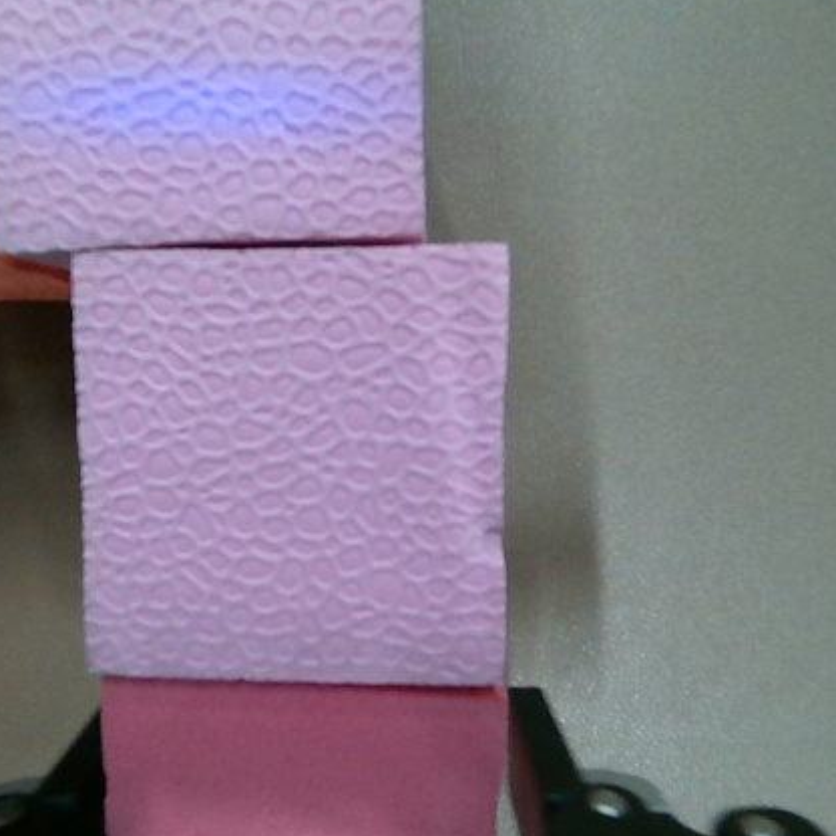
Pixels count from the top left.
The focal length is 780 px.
Operator: What's the as-the-crow-flies distance from the end pink block located at x=268, y=796 to the lilac block located at x=290, y=406? Tell me briefly.
Robot: About 0.058m apart.
Operator: How far is the lilac block located at x=290, y=406 from me, looking through this camera? Tell me briefly.
Robot: 0.106m, roughly.
Operator: Looking at the lilac block located at x=290, y=406, how wide is it? Tell me briefly.
Robot: 0.058m
